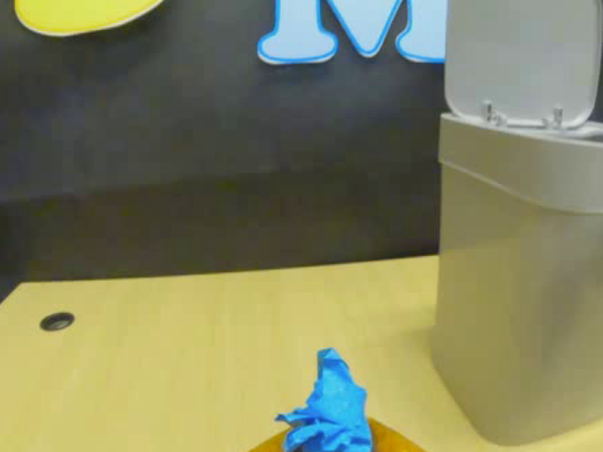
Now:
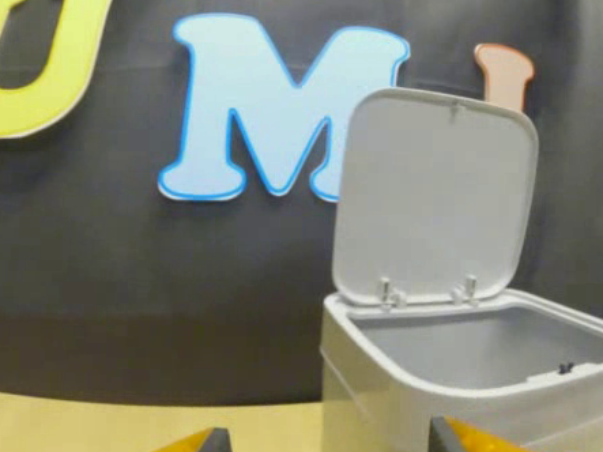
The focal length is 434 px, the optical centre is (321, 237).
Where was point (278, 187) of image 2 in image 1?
[367, 49]
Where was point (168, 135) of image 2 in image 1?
[261, 11]
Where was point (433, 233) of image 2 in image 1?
[524, 71]
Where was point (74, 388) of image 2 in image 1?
[180, 260]
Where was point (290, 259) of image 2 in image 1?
[385, 112]
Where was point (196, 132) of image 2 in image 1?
[289, 6]
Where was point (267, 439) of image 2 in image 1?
[371, 287]
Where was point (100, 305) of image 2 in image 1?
[206, 173]
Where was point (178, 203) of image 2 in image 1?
[277, 67]
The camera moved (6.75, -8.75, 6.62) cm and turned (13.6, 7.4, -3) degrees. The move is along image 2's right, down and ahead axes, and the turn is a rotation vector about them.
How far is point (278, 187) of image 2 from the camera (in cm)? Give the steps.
Same point in image 1: (367, 49)
Lens distortion: too large to triangulate
Depth ~ 66.9 cm
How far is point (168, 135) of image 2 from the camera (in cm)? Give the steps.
Same point in image 1: (261, 11)
Lens distortion: too large to triangulate
Depth ~ 60.3 cm
